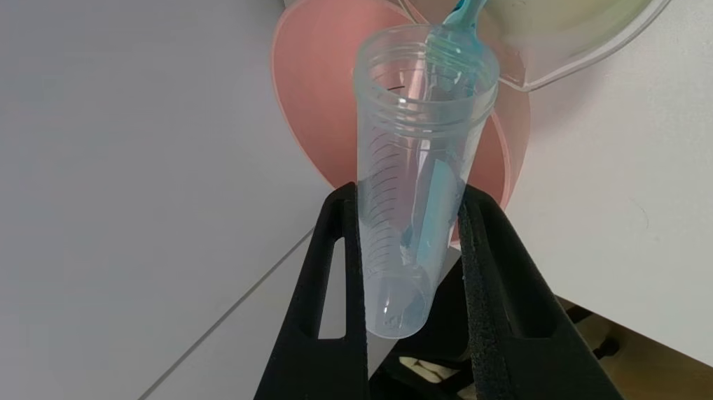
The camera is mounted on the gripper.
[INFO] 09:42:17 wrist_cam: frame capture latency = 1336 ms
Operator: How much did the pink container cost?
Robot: The photo can't show what it cost, so I can't tell.
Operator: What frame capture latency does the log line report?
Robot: 1336 ms
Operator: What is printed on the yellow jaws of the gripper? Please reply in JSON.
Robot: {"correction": "The gripper's jaws are black, not yellow, and no printing can be seen on them."}
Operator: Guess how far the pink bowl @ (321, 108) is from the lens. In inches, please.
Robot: 11.5 inches
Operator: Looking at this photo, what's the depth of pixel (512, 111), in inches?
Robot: 8.0 inches
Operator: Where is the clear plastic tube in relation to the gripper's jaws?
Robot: The clear tube is between the gripper's two jaws.
